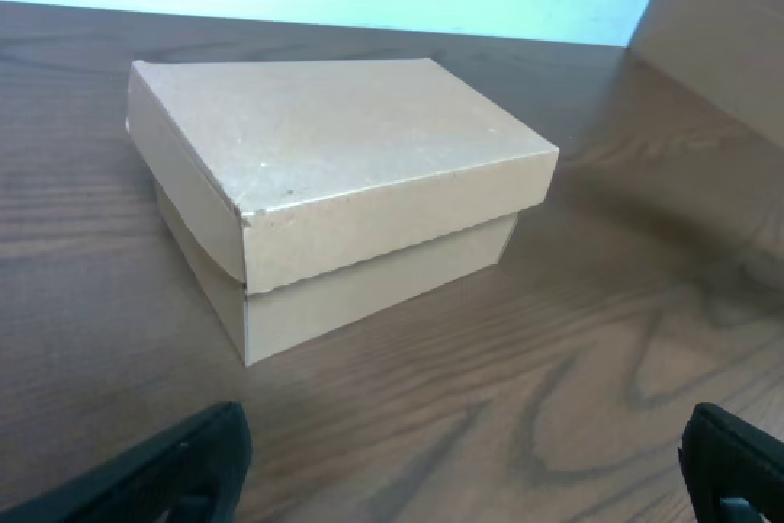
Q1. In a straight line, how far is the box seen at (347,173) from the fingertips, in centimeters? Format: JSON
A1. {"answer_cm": 14.8}

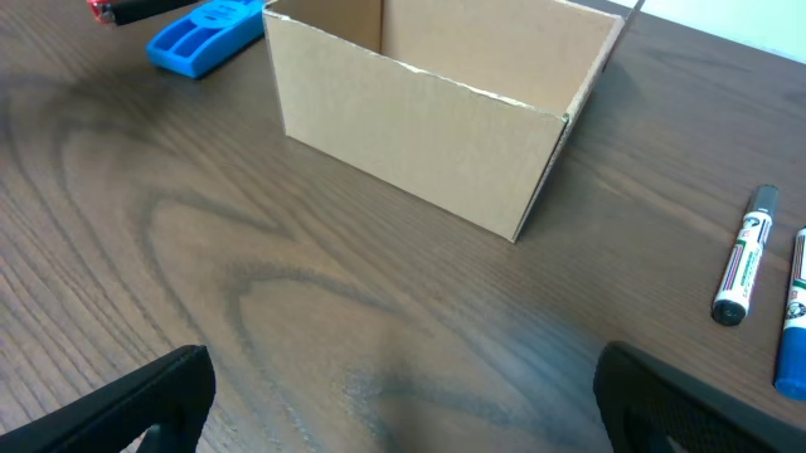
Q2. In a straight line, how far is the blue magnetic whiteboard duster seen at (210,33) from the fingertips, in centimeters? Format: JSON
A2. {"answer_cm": 38.3}

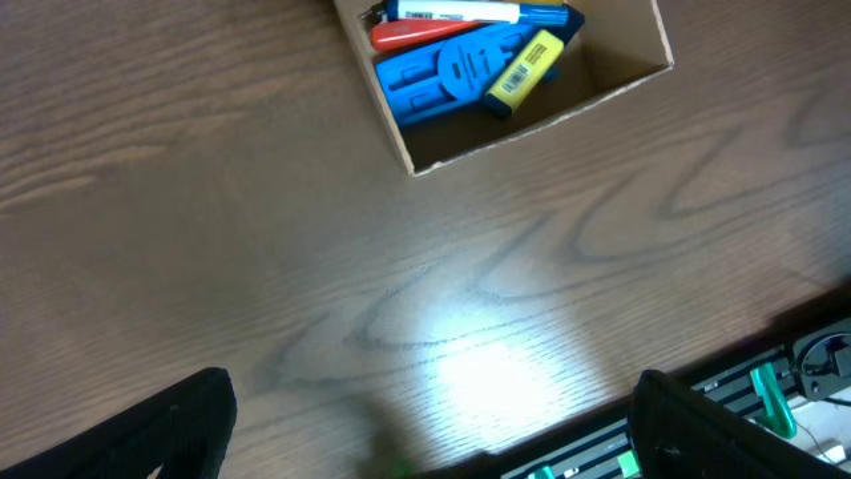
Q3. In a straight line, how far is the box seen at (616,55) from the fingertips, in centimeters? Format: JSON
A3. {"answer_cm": 33.3}

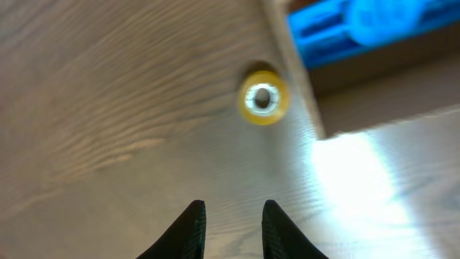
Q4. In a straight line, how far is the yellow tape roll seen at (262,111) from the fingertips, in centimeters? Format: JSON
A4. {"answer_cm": 17.3}

